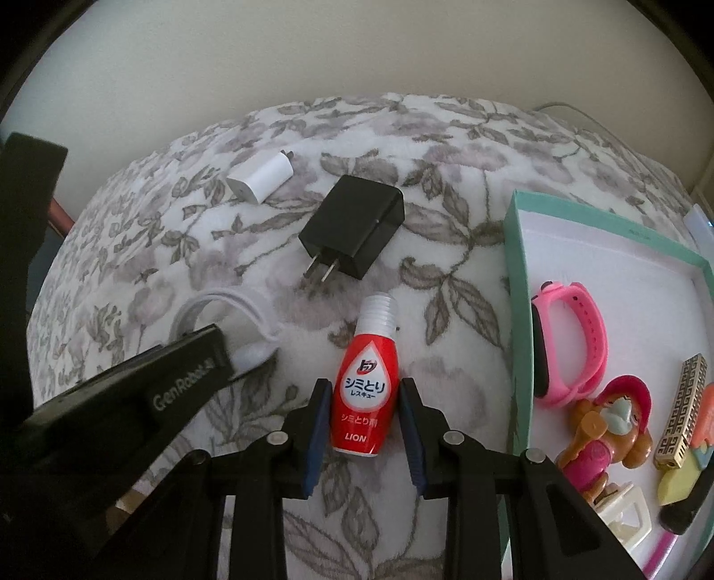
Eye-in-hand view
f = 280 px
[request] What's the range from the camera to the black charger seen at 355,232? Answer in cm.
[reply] 13.5 cm
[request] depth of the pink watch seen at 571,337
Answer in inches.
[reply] 4.5 in
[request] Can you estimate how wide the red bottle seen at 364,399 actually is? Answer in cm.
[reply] 2.5 cm
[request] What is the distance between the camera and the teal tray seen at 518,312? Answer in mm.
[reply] 116 mm
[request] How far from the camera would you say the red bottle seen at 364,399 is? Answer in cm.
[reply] 10.4 cm
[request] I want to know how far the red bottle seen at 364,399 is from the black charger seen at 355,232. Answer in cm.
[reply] 8.1 cm
